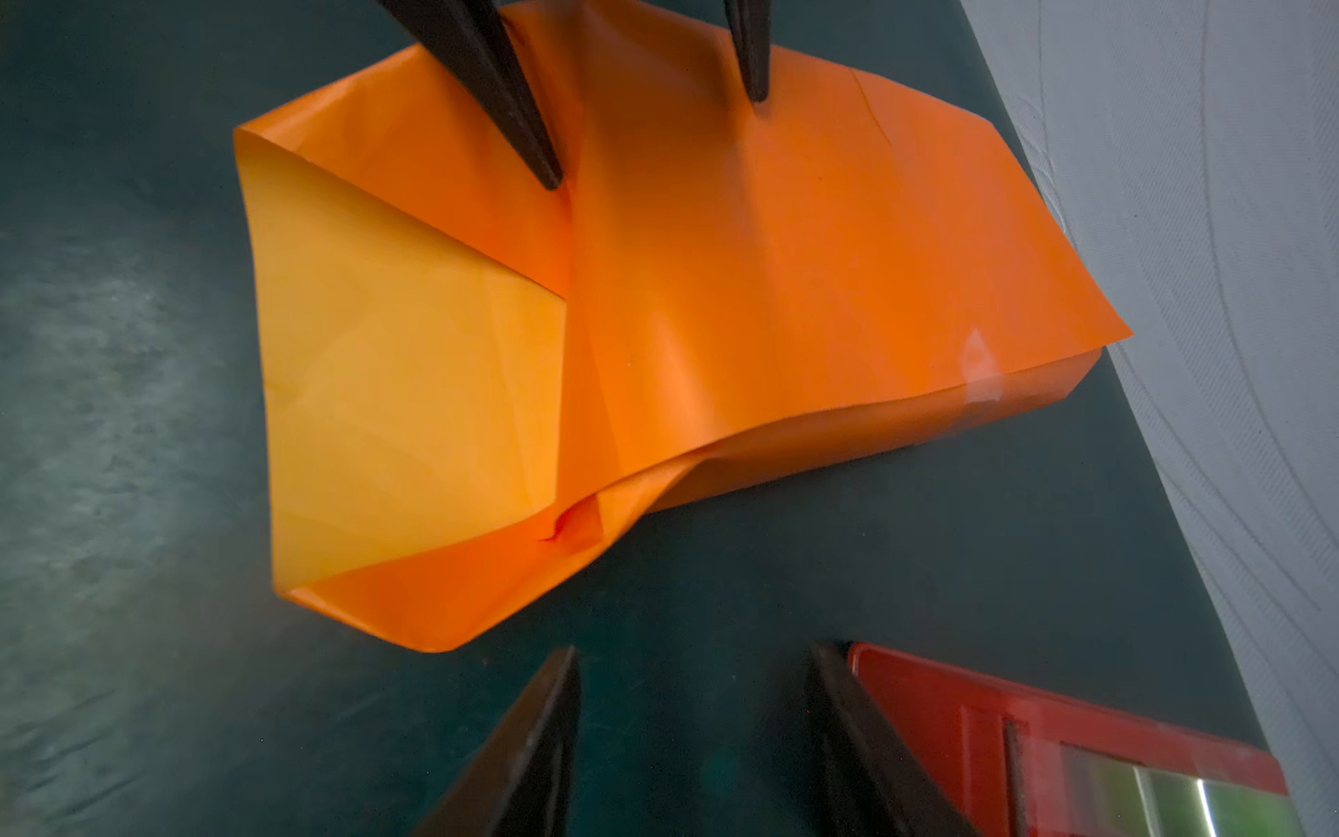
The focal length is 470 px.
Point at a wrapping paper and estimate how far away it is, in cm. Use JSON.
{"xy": [792, 283], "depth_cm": 12.1}
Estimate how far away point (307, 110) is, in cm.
13.5
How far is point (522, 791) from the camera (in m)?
0.073
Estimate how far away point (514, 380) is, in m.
0.160
